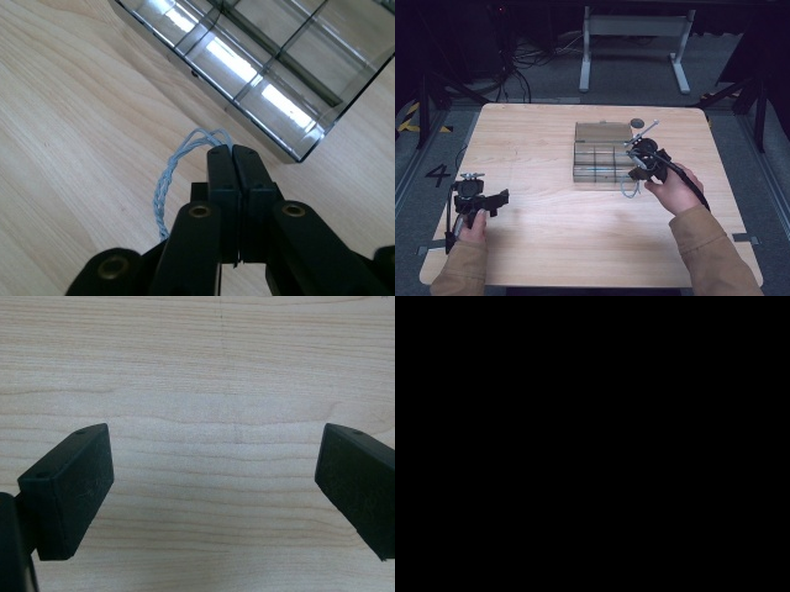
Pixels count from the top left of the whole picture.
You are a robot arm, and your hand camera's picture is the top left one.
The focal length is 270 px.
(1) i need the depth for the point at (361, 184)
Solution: Roughly 20.8 centimetres from the viewpoint.
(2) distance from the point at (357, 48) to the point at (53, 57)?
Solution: Approximately 25.5 centimetres.
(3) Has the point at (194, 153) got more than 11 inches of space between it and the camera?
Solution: nope
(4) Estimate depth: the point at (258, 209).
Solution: 7.6 centimetres.
